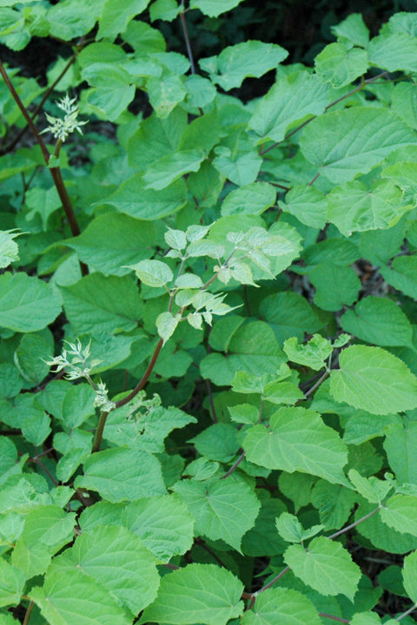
Edge to edge, the green leaf @ (353, 141) spans 9.0 centimetres.
The small green leaflet @ (297, 445) is approximately 7.9 centimetres in width.
The physical length of the small green leaflet @ (297, 445) comes to roughly 12.4 centimetres.
The physical length of the green leaf @ (353, 141) comes to roughly 15.2 centimetres.
